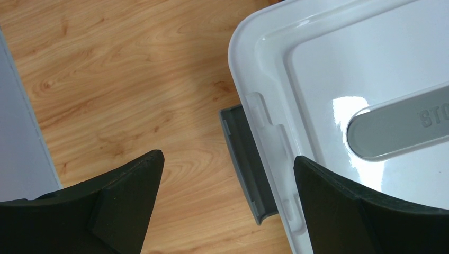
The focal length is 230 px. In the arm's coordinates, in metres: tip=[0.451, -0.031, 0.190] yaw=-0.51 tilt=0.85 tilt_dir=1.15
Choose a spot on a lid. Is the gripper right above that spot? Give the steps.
Lid: pixel (339, 63)
Where the gripper would land: (233, 150)
Error right in the image ~ 0.074 m
Error up in the image ~ 0.065 m
Image right, in the arm's axes = (cos(yaw), sin(yaw)) = (cos(-0.51), sin(-0.51)) = (0.873, -0.488)
Image up, in the arm's axes = (-sin(yaw), cos(yaw)) = (0.488, 0.873)
Move = error right * image right + error up * image up = 0.074 * (0.873, -0.488) + 0.065 * (0.488, 0.873) = (0.096, 0.021) m
Goal = tip + move = (0.451, -0.031) + (0.096, 0.021) = (0.547, -0.010) m
Distance to move = sqrt(0.096**2 + 0.021**2) = 0.098 m
Lined up (within 0.02 m)? 0.098 >= 0.02, so no
